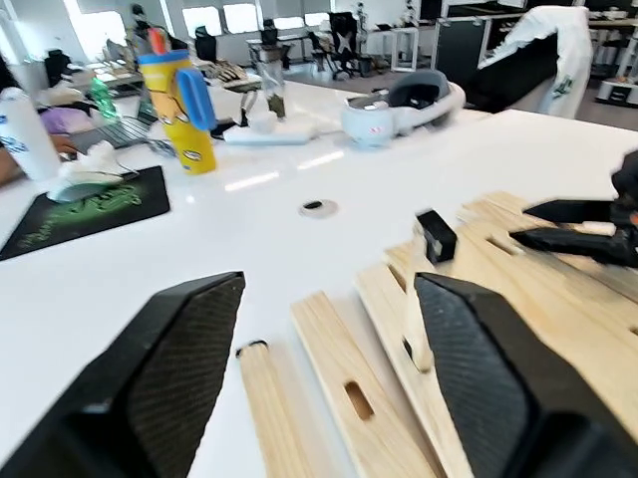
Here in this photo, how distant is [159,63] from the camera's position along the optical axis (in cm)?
49.5

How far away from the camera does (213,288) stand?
0.080 m

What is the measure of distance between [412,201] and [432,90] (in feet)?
1.417

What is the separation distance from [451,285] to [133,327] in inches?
2.97

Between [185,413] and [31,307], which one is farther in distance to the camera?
[31,307]

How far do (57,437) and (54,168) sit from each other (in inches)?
35.57

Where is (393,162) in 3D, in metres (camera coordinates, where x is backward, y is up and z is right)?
(-0.556, 0.181, 0.125)

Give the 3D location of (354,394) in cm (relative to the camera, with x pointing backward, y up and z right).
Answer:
(-20.1, -8.9, 1.9)

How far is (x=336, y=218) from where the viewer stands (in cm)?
41.8

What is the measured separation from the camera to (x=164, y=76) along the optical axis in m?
0.505

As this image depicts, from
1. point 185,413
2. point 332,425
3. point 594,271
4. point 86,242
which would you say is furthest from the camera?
point 86,242

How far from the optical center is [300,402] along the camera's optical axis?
0.218 meters

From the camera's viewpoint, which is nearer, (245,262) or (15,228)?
(245,262)

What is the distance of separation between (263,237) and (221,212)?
4.53 inches

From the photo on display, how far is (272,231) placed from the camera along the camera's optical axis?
40.9cm

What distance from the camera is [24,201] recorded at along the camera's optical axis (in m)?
0.582

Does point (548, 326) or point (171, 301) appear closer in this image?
point (171, 301)

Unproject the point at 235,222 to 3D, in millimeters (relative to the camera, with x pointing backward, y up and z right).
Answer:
(-437, 56, -130)

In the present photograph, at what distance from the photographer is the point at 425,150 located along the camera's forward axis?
1.924 feet

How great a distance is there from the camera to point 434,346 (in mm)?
87

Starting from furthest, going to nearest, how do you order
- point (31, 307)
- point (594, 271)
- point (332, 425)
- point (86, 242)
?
point (86, 242), point (31, 307), point (594, 271), point (332, 425)

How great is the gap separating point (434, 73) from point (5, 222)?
0.886 metres

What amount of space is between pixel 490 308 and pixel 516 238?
278 millimetres
